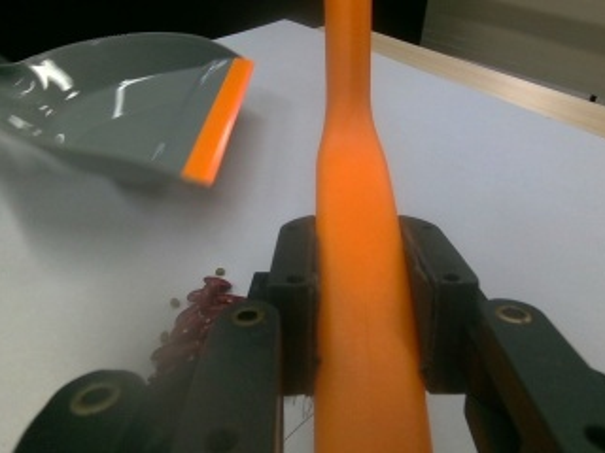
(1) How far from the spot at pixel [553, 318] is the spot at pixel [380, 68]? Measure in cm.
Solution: about 32.2 centimeters
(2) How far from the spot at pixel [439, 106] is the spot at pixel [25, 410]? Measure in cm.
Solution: about 35.2 centimeters
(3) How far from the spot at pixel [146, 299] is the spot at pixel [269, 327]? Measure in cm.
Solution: about 17.1 centimeters
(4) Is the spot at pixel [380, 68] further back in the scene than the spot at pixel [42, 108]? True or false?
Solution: true
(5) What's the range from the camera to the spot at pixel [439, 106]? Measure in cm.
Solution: about 35.9 centimeters
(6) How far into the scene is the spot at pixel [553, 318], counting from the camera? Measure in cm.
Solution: about 19.0 centimeters
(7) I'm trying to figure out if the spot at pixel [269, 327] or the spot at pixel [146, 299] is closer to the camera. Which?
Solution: the spot at pixel [269, 327]
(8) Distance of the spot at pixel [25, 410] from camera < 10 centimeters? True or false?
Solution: false
